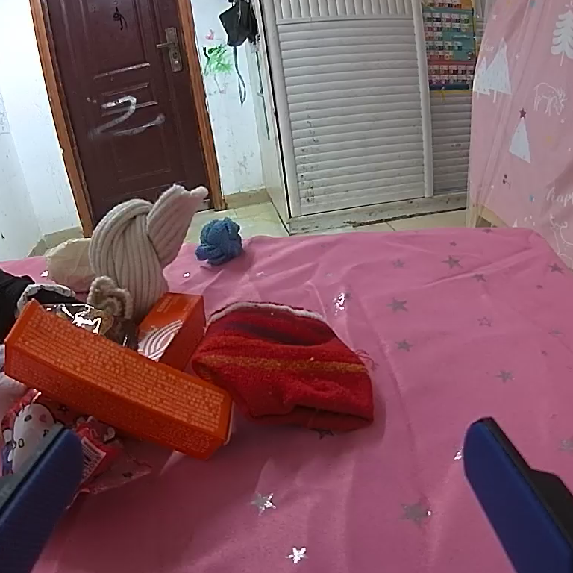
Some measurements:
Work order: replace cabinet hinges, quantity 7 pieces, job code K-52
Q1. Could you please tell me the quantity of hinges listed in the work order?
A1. 7 pieces

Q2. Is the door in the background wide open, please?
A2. No, it's closed.

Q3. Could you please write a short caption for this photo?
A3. Assorted items heaped on a pink cloth with silver stars.

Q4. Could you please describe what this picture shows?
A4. A gripper's two dark blue jaws frame a pink, star-patterned cloth holding a pile of items, including orange boxes, a red fabric item and a cream knotted rope, with a brown door and a white louvered cabinet behind.

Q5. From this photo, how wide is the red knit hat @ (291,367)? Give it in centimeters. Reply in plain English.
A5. Looks like 7.6 centimetres.

